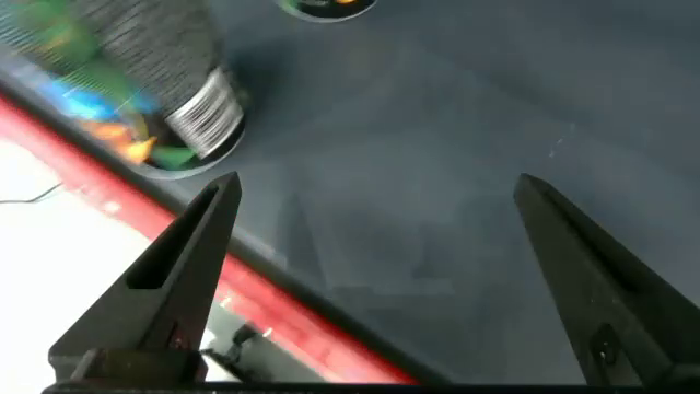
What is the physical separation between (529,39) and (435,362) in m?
0.182

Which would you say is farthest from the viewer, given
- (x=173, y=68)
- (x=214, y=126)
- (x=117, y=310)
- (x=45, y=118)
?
(x=45, y=118)

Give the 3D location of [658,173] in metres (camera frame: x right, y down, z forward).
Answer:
(0.155, -0.011, 0.174)

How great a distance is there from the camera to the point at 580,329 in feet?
0.283

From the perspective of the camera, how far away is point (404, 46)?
0.200 metres

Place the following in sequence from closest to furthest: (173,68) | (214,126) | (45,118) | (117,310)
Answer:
(117,310) < (173,68) < (214,126) < (45,118)

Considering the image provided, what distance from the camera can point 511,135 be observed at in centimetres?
18.1

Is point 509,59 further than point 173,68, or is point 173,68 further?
point 509,59

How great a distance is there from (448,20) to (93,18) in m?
0.179

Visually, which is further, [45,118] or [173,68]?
[45,118]

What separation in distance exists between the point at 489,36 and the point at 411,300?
0.156m

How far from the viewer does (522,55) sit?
200 mm

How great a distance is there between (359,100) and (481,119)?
64mm

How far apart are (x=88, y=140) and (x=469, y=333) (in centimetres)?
20.4

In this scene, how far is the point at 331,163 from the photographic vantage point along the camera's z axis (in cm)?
17.3

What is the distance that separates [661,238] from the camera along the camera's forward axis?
0.161 m

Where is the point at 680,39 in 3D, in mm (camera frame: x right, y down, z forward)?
(196, -90, 206)

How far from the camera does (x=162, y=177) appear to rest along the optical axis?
17.1 cm

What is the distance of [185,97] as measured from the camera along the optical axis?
0.433 feet

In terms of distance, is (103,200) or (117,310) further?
(103,200)

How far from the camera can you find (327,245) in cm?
15.8

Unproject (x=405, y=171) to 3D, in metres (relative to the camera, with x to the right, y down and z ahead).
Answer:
(0.029, -0.012, 0.172)

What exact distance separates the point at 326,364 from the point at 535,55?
0.196 meters
